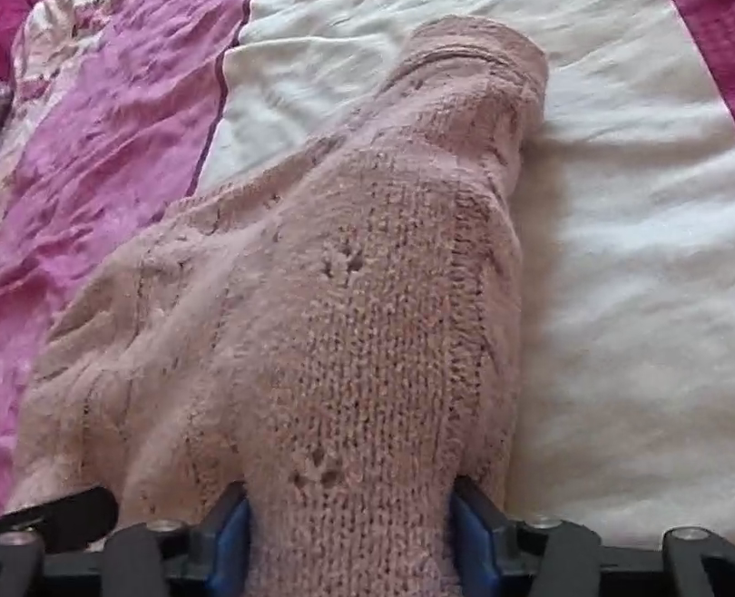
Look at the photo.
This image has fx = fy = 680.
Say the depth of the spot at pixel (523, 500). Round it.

about 0.15 meters

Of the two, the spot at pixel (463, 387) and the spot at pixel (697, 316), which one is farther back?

the spot at pixel (697, 316)

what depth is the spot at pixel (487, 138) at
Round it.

about 0.18 meters

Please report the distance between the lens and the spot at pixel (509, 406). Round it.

about 0.14 meters

